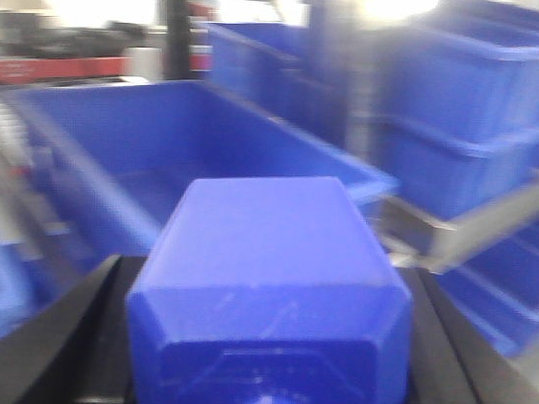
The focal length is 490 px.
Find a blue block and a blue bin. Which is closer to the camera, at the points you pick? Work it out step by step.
Blue block: at (270, 301), depth ≈ 7.4 cm
Blue bin: at (119, 152), depth ≈ 89.8 cm
Comparison: 7.4 < 89.8
Closer: blue block
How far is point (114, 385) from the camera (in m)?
0.08
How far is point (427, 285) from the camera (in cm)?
10.5
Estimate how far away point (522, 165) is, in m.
0.99
